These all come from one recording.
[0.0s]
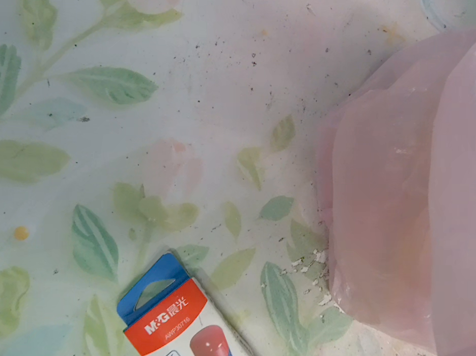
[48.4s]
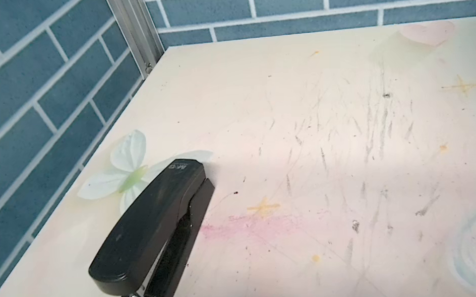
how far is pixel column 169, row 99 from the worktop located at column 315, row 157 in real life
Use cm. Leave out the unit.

19.0

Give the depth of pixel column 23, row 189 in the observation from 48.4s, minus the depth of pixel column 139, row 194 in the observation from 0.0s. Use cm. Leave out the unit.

9.0

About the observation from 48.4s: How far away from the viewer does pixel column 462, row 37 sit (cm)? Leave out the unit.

33.3

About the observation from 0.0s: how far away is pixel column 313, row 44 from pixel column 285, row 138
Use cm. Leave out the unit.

8.1

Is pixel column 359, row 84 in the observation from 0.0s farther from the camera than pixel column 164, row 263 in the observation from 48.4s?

Yes

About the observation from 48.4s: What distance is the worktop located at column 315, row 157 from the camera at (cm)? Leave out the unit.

26.7

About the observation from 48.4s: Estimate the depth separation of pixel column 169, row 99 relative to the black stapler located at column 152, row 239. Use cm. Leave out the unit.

19.1

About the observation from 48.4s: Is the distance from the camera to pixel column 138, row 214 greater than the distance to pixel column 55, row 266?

No

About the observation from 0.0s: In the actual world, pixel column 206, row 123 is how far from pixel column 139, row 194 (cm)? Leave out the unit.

6.6

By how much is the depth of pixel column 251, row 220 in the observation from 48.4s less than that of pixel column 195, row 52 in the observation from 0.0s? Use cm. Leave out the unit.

3.7

